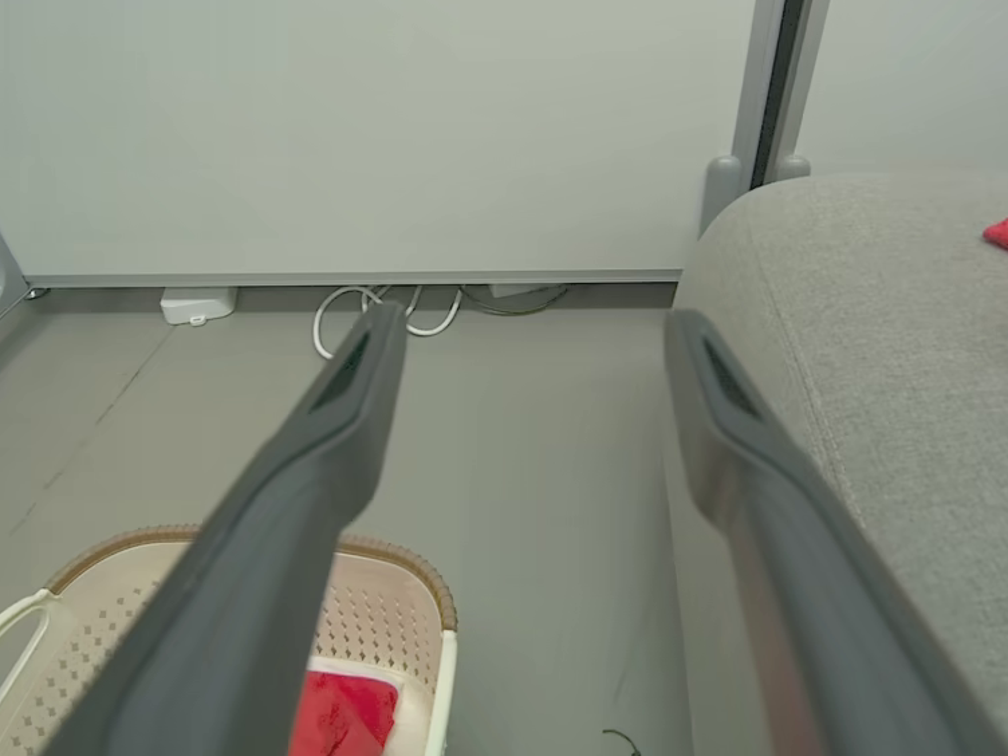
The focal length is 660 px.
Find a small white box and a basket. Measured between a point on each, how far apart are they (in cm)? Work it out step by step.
Small white box: at (191, 304), depth ≈ 91.5 cm
Basket: at (388, 615), depth ≈ 48.9 cm
Gap across the image ≈ 43.8 cm
Depth gap = 91.5 - 48.9 = 42.6 cm
Straight-line distance = √(gap across the image² + depth gap²) = √(43.8² + 42.6²) = 61.1 cm
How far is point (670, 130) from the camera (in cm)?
75.1
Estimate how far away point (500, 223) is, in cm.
82.8
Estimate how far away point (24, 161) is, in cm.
78.4
